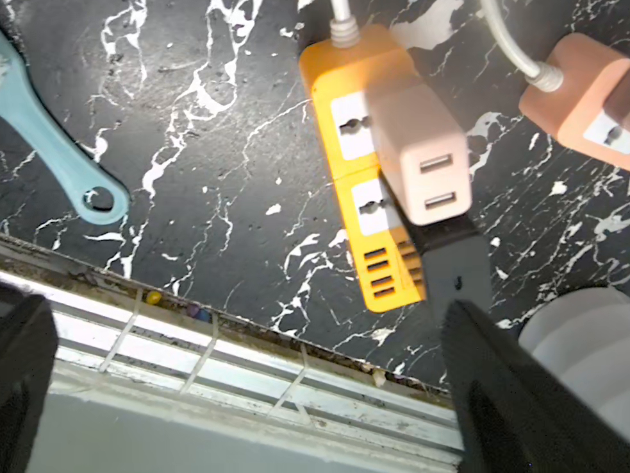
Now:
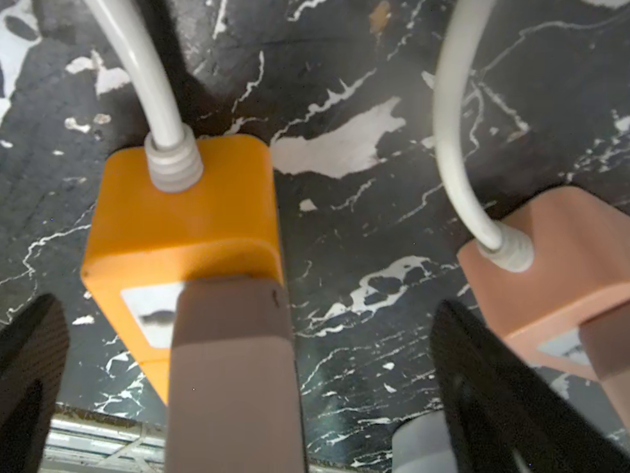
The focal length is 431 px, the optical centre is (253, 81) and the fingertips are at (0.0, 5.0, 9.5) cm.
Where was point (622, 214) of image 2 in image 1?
[617, 49]
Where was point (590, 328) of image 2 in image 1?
[608, 102]
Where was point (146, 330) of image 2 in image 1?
[342, 141]
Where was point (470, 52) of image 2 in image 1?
out of view
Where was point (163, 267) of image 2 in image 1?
[352, 79]
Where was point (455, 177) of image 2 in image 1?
[500, 32]
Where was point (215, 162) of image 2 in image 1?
[365, 34]
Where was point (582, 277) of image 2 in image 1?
[592, 69]
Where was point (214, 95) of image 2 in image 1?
[357, 0]
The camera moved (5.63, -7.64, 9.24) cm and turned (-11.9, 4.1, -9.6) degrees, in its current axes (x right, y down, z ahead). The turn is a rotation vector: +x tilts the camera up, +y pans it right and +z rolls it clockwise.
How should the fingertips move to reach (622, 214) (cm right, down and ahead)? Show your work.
Same point in image 1: (617, 49)
Lens distortion: small
Corrected for the turn = (617, 49) rotated by (11.9, -4.1, 9.6) degrees = (582, 19)
Parallax in y = 19 - 214 = -195 px
Pixels from centre = 19 - 81 = -62 px
Depth = (focal length * move down - pixels from centre * move ahead) / parallax = (431 * (-7.64) - (-62) * 9.24) / (-195) = (-3292.84 - (-572.88)) / (-195) = -2719.96 / (-195) = 13.9 cm
Right of the camera ≈ 11.9 cm
Down from the camera ≈ 4.0 cm
From the fingertips = (right, down, depth) - fingertips = (11.9, 4.0, 13.9) - (0.0, 5.0, 9.5) = (11.9, -1.0, 4.4) cm
Between the fingers? no
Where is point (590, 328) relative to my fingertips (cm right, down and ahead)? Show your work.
Same point in image 1: (608, 102)
Lens distortion: small
Corrected for the turn = (608, 102) rotated by (11.9, -4.1, 9.6) degrees = (558, 67)
Parallax in y = 67 - 328 = -261 px
Pixels from centre = 67 - 81 = -14 px
Depth = (focal length * move down - pixels from centre * move ahead) / parallax = (431 * (-7.64) - (-14) * 9.24) / (-261) = (-3292.84 - (-129.36)) / (-261) = -3163.48 / (-261) = 12.1 cm
Right of the camera ≈ 9.5 cm
Down from the camera ≈ 6.5 cm
From the fingertips = (right, down, depth) - fingertips = (9.5, 6.5, 12.1) - (0.0, 5.0, 9.5) = (9.5, 1.5, 2.6) cm
Between the fingers? no
